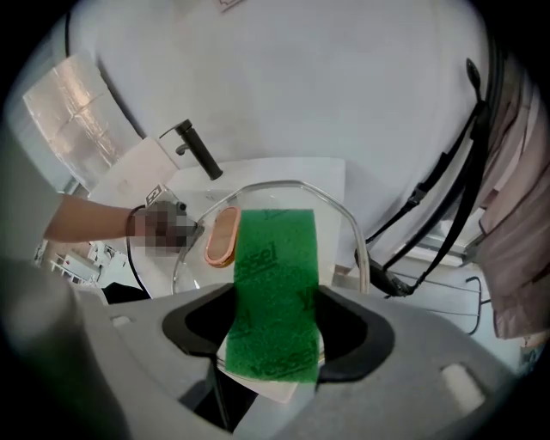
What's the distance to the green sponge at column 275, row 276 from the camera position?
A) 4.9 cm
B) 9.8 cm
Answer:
B
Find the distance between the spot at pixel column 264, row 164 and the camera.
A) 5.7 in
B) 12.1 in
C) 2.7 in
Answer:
B
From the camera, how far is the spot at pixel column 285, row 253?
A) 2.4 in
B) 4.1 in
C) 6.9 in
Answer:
B
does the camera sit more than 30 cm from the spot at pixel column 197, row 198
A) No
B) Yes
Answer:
B
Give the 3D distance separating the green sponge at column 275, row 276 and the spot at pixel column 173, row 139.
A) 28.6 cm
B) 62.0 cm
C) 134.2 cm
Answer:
B
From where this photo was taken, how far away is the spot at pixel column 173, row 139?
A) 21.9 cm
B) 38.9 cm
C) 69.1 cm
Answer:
B
